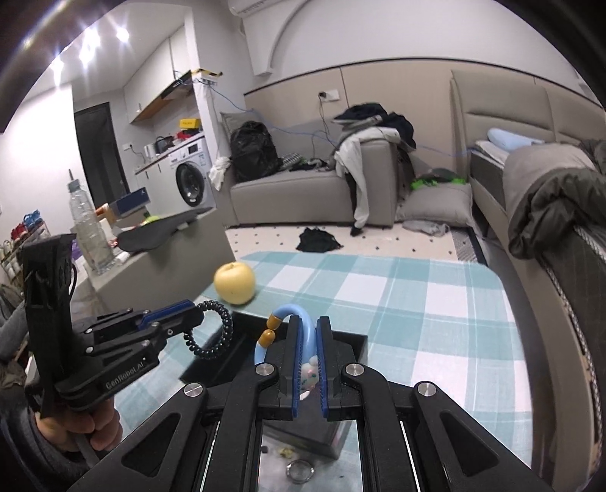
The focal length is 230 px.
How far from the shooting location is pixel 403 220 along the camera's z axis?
132.6cm

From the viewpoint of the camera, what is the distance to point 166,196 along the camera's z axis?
2358mm

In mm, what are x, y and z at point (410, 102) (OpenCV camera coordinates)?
(766, -1222, 1350)

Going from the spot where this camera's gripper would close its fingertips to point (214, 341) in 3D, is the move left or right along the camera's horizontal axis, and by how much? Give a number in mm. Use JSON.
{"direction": "left", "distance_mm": 113}

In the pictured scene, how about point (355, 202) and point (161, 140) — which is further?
point (161, 140)

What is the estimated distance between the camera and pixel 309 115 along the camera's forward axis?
1.732 m

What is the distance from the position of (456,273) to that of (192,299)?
562 mm

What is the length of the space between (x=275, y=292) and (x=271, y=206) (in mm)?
1226

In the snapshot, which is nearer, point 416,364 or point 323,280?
point 416,364

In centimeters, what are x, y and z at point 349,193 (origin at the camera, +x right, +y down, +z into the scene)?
(22.4, -38.8, 126.0)

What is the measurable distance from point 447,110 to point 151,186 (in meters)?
3.348

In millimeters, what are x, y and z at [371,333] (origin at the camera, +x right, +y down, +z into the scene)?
(86, 99, 308)

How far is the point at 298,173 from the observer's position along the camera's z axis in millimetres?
1474

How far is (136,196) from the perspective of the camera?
122.4 cm

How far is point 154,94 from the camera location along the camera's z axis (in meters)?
1.739

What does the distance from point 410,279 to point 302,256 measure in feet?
0.799

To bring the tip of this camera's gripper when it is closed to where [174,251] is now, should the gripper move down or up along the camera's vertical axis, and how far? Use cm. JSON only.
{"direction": "up", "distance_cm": 6.2}

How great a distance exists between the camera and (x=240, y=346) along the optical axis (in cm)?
29.2

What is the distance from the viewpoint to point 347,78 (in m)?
1.441

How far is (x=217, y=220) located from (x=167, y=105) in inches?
122.75

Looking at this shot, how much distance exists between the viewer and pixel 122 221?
1.117 metres

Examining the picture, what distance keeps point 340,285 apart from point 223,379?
0.251 metres

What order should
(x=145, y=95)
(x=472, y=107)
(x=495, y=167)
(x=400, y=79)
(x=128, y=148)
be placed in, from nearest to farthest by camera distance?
(x=495, y=167)
(x=472, y=107)
(x=400, y=79)
(x=145, y=95)
(x=128, y=148)

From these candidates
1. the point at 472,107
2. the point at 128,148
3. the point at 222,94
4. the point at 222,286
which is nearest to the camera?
the point at 222,286

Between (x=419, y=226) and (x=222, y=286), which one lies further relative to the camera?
(x=419, y=226)

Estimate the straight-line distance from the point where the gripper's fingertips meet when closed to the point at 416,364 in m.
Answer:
0.198

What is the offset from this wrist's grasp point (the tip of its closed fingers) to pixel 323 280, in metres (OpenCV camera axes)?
(0.025, -0.003, 0.307)
